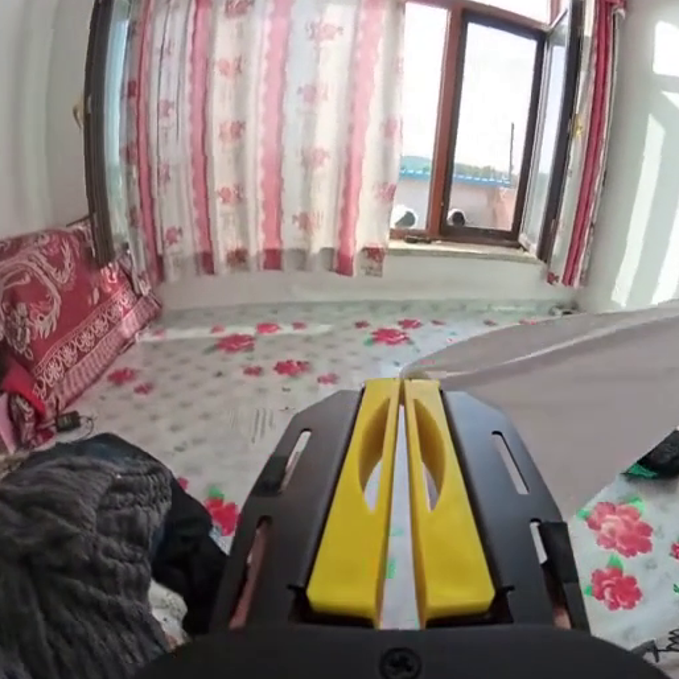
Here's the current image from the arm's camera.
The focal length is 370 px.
Question: How far does the camera sit from pixel [249, 444] in feet? Number only.
Answer: 3.1

Question: dist pixel [645, 225] to pixel [177, 416] in feet? Number only.
Answer: 6.8

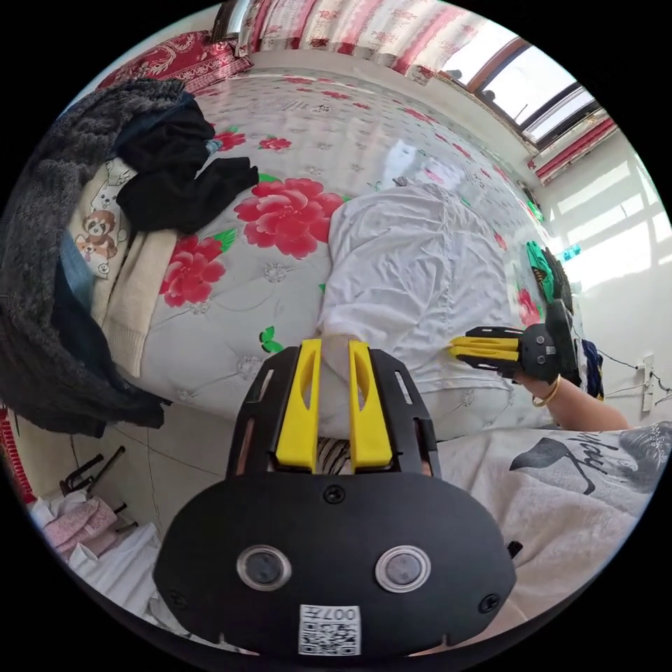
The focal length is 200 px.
Question: How far does the camera sit from pixel [208, 400] in feet? Number only.
Answer: 0.6

Question: dist pixel [283, 379] to pixel [208, 400] in feet? Number only.
Answer: 0.5

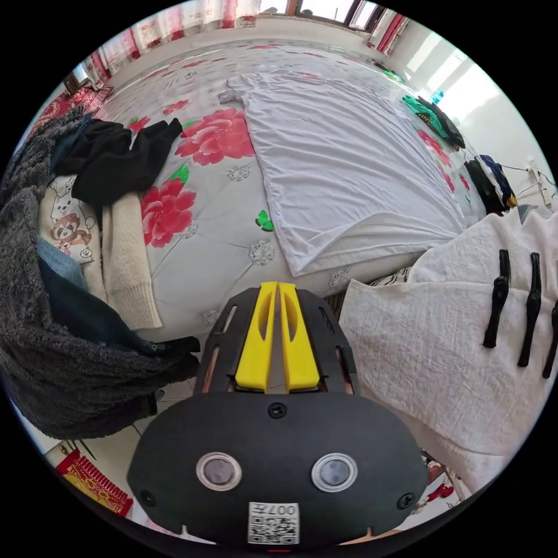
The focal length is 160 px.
Question: How far does the camera sit from pixel [415, 247] in feet? Number only.
Answer: 0.7

Question: dist pixel [167, 192] to pixel [150, 228] in feet? Number only.
Answer: 0.2

